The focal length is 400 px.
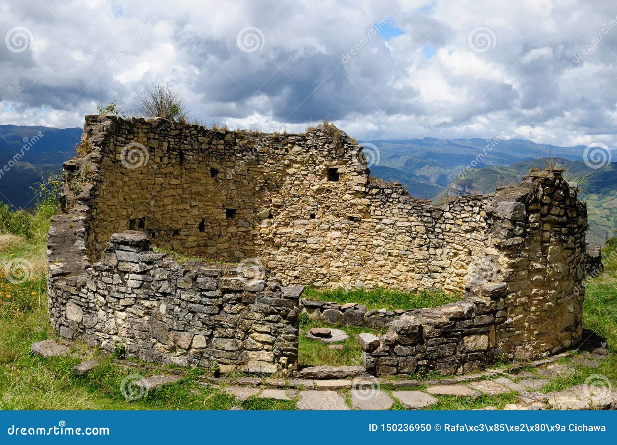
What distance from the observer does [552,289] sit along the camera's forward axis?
25.9ft

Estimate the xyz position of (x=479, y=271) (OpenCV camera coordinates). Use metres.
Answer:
(3.30, 0.95, 7.74)

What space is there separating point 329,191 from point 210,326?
8.18 metres

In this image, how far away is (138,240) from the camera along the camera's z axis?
6586mm

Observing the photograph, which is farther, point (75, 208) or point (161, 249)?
point (75, 208)

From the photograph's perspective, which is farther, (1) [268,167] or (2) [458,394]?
(1) [268,167]

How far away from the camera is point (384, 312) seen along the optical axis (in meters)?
10.3

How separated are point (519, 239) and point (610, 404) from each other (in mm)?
2928

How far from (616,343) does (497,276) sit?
3800mm

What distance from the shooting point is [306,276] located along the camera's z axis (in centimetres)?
1405

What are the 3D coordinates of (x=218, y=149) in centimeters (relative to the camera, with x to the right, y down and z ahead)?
(-301, -243, 1341)

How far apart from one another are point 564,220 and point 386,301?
5401 millimetres

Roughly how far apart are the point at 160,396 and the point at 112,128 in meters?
7.60

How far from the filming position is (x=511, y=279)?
7.44 m

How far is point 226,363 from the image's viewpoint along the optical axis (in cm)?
633

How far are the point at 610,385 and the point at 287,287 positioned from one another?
18.0ft

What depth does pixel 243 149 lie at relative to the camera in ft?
45.0

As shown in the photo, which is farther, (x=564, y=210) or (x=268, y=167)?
(x=268, y=167)

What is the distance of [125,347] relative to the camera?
6770 mm

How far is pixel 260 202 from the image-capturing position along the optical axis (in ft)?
46.2

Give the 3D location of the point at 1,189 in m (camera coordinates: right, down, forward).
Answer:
(-37.05, -4.01, 48.41)

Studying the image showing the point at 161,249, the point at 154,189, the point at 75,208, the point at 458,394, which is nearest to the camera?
the point at 458,394

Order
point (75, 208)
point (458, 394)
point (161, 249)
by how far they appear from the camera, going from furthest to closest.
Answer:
point (75, 208)
point (161, 249)
point (458, 394)
